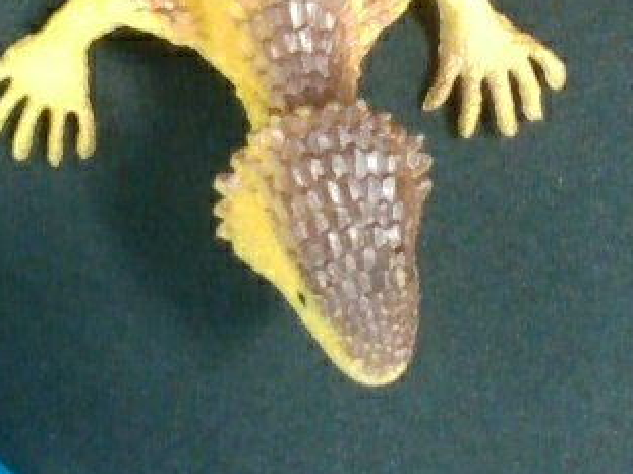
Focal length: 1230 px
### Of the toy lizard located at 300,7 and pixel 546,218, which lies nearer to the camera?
The toy lizard located at 300,7

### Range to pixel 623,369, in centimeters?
23.7 cm

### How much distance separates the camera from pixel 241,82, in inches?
8.0 in

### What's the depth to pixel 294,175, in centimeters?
18.5 cm

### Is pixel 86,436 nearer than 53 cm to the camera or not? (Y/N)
Y

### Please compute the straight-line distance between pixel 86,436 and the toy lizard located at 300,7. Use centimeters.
9.2 cm

